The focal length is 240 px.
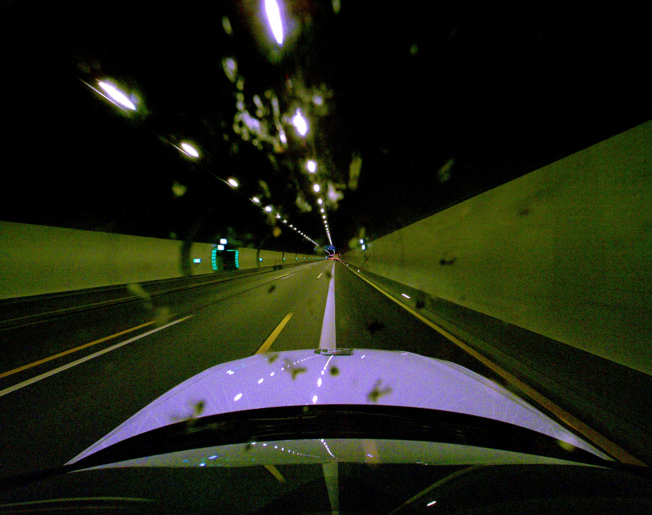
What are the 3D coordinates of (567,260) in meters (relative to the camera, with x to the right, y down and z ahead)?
(3.99, 0.08, 4.10)

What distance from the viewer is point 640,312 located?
3034 millimetres

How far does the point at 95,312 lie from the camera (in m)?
7.12

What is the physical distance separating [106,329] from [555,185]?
9.21 meters

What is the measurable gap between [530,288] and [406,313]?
2.74m

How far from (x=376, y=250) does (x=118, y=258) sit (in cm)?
1876

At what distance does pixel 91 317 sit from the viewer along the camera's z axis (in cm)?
639

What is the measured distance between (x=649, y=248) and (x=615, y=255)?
1.18 feet

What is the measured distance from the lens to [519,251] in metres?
5.16

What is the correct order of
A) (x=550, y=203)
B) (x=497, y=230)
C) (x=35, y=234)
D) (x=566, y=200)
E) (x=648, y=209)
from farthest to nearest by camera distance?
(x=35, y=234), (x=497, y=230), (x=550, y=203), (x=566, y=200), (x=648, y=209)

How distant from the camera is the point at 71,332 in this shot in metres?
5.10

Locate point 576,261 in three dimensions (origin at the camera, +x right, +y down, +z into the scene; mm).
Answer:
(3972, 89, 3935)

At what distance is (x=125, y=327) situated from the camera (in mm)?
5475

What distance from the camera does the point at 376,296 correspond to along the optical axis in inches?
375

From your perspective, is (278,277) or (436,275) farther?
(278,277)

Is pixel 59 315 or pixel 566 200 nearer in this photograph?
pixel 566 200

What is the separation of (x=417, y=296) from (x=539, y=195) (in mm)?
4960

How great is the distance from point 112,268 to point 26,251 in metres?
4.05

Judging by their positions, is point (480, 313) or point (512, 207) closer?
point (512, 207)

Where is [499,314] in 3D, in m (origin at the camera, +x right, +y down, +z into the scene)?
(3.73, 1.28, 5.41)

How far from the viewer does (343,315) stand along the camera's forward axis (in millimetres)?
6352

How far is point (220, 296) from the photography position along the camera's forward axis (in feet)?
32.1

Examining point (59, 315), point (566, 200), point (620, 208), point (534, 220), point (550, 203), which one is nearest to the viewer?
point (620, 208)
